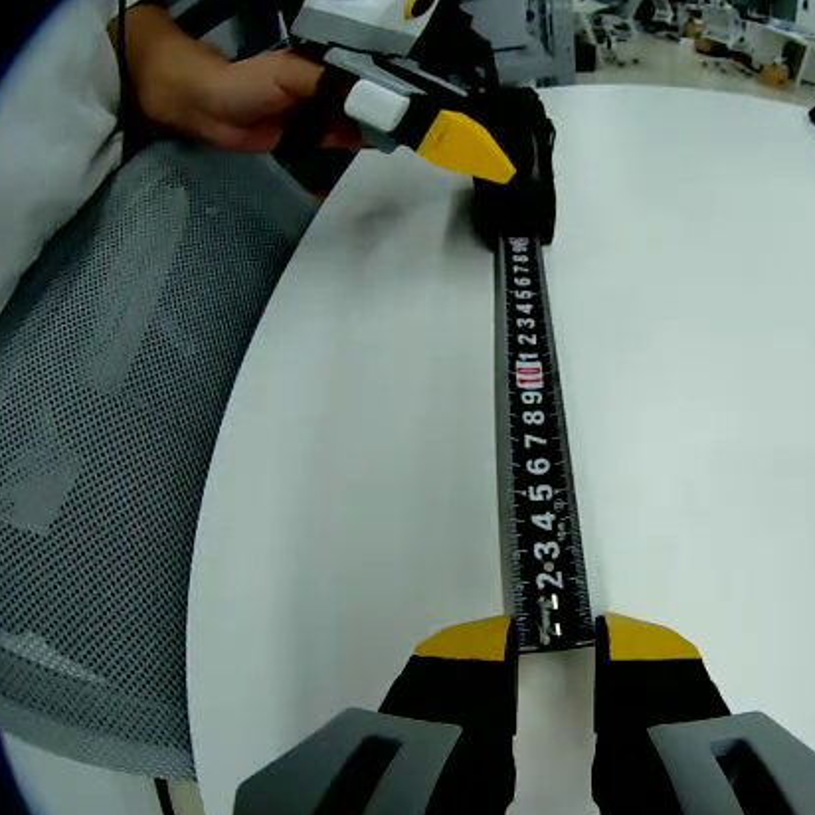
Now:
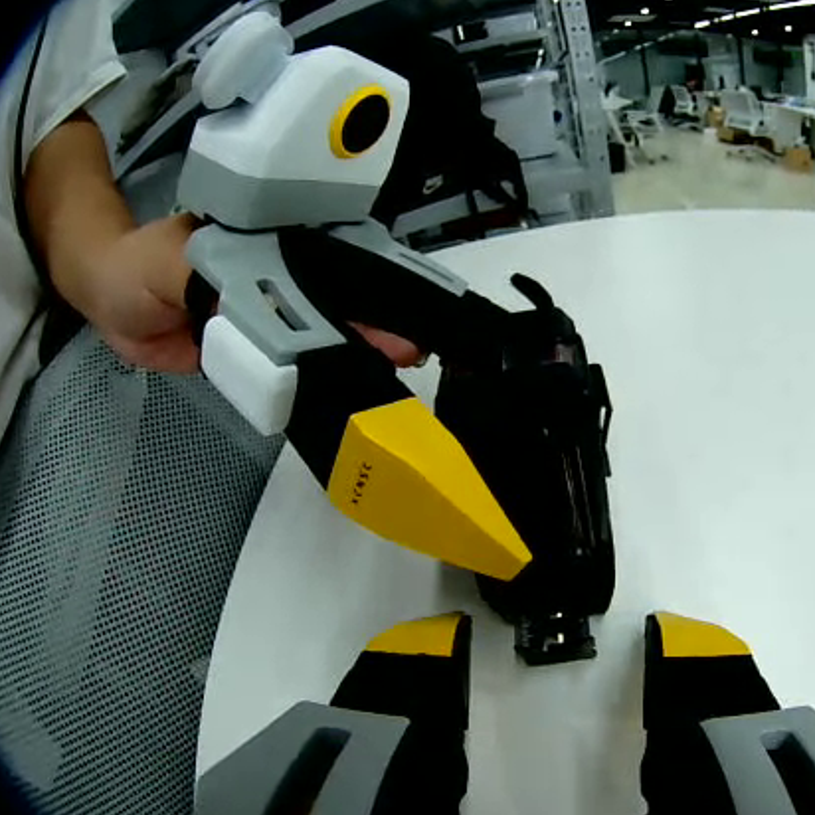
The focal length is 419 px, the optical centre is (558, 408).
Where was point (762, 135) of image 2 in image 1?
[740, 50]
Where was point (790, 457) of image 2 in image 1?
[676, 206]
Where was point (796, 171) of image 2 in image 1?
[770, 87]
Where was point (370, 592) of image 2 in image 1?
[388, 271]
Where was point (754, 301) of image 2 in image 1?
[670, 137]
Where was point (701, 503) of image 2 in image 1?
[611, 218]
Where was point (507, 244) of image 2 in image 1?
hidden
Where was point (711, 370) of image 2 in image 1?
[627, 165]
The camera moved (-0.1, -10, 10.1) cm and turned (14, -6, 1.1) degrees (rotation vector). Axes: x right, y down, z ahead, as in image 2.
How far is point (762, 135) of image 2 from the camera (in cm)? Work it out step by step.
Same point in image 1: (740, 50)
Lens distortion: too large to triangulate
Depth by eye ≈ 314.1 cm
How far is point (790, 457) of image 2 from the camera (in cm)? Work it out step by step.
Same point in image 1: (676, 206)
Lens distortion: too large to triangulate
Depth by eye ≈ 17.3 cm
